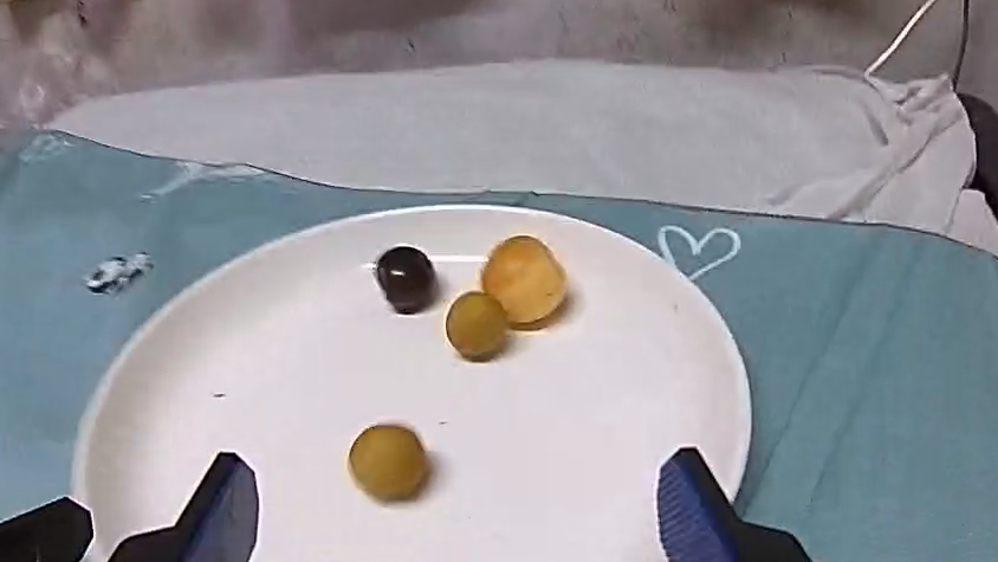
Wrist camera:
Operator: For my lab report, what is the width of the yellow fruit near <520, 276>? Tell me briefly.
Robot: 1.2 inches, roughly.
Operator: What distance separates the yellow fruit near <520, 276> from the plate near <527, 553>? Tell me briefly.
Robot: Best guess: 4.9 inches.
Operator: Tell me which of the plate near <527, 553> and the yellow fruit near <520, 276> is more distant from the lens. Answer in a sentence.
Robot: The yellow fruit is the more distant one.
